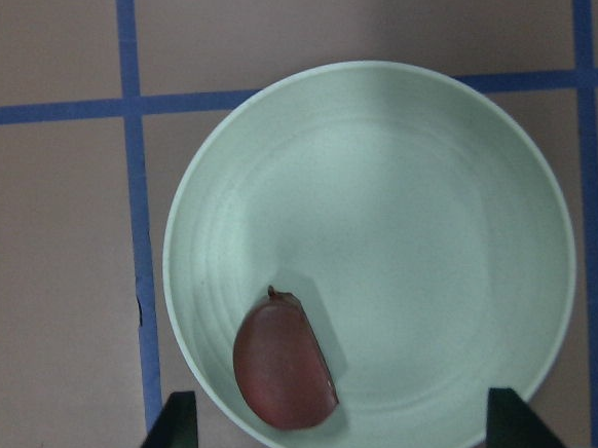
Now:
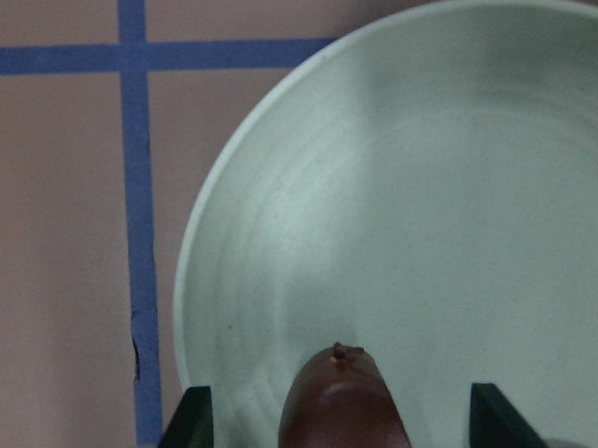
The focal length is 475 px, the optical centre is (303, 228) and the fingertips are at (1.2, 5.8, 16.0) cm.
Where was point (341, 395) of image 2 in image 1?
[274, 323]
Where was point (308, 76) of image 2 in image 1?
[245, 112]
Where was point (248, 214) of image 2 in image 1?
[211, 205]
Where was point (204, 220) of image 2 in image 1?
[180, 209]
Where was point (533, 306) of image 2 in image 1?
[404, 260]
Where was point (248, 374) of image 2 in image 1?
[215, 315]
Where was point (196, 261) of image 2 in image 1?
[176, 238]
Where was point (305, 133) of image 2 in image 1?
[246, 150]
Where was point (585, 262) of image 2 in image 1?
[437, 228]
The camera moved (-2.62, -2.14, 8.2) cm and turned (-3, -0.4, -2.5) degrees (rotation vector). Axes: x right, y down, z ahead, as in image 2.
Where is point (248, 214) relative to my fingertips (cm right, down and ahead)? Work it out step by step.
Same point in image 1: (211, 205)
Lens distortion: small
With the camera's turn undone = (211, 205) rotated by (3, 0.4, 2.5) degrees = (216, 176)
Disparity in y = 176 − 214 = -38 px
Pixels from centre = 176 − 228 = -52 px
Depth = (focal length × move down − pixels from centre × move ahead) ÷ disparity = (475 × (-2.14) − (-52) × 8.2) ÷ (-38) = (-1016.5 − (-426.4)) ÷ (-38) = -590.1 ÷ (-38) = 15.5 cm
Right of the camera = (x − centre x) × depth ÷ focal length = (248 − 303) × 15.5 ÷ 475 = -1.8 cm
Down from the camera = (y − centre y) × depth ÷ focal length = (214 − 228) × 15.5 ÷ 475 = -0.5 cm
Offset = (right, down, depth) − fingertips = (-1.8, -0.5, 15.5) − (1.2, 5.8, 16.0) = (-3.0, -6.3, -0.5) cm
Is that point where the fingertips would close? no
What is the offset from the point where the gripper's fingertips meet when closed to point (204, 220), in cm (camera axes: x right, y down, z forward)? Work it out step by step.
Same point in image 1: (180, 209)
Lens distortion: small
With the camera's turn undone = (180, 209) rotated by (3, 0.4, 2.5) degrees = (185, 179)
Disparity in y = 179 − 220 = -41 px
Pixels from centre = 179 − 228 = -49 px
Depth = (focal length × move down − pixels from centre × move ahead) ÷ disparity = (475 × (-2.14) − (-49) × 8.2) ÷ (-41) = (-1016.5 − (-401.8)) ÷ (-41) = -614.7 ÷ (-41) = 15.0 cm
Right of the camera = (x − centre x) × depth ÷ focal length = (204 − 303) × 15.0 ÷ 475 = -3.1 cm
Down from the camera = (y − centre y) × depth ÷ focal length = (220 − 228) × 15.0 ÷ 475 = -0.3 cm
Offset = (right, down, depth) − fingertips = (-3.1, -0.3, 15.0) − (1.2, 5.8, 16.0) = (-4.3, -6.1, -1.0) cm
Is that point where the fingertips would close? no
